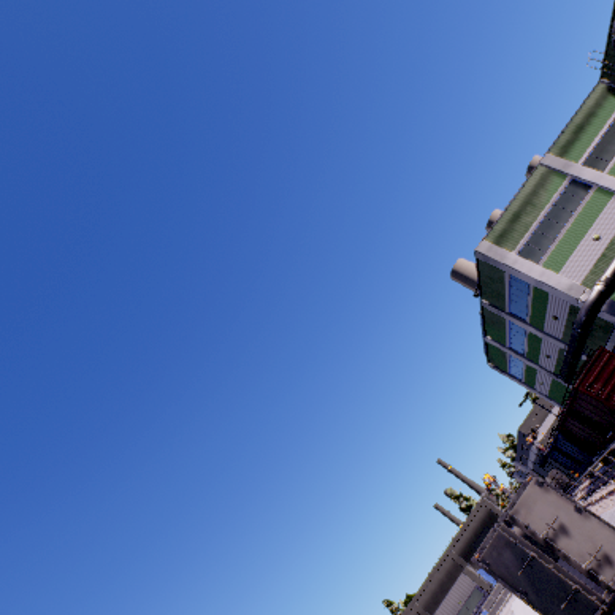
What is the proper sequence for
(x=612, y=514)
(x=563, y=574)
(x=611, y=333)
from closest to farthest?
(x=563, y=574) < (x=612, y=514) < (x=611, y=333)

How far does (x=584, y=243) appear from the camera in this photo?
105 feet

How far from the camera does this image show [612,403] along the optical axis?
2741 centimetres

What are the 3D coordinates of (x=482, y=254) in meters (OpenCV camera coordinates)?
(12.21, -3.48, 34.24)

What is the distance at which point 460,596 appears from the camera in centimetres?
6817

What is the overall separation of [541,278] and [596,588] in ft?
77.4

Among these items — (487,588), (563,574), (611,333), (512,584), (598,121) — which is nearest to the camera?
(563,574)

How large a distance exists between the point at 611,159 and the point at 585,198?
11.8 ft

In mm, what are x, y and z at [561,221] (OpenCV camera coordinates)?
(17346, -5675, 33481)

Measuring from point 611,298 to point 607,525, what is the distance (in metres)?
22.9

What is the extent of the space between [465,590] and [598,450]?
41810mm

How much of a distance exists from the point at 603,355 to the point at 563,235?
8.68m

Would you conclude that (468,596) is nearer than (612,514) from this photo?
No

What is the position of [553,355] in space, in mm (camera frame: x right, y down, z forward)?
(20916, 4197, 40836)

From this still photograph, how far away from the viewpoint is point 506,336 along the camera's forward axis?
44586 millimetres

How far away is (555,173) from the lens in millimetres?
35047

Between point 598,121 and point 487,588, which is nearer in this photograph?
point 598,121

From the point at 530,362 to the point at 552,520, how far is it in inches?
1447

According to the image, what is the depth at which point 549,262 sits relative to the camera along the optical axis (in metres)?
32.4

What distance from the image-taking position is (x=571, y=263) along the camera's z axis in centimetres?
3186

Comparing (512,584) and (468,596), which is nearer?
(512,584)

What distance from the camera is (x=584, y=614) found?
409 inches

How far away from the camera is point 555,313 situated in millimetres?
34451
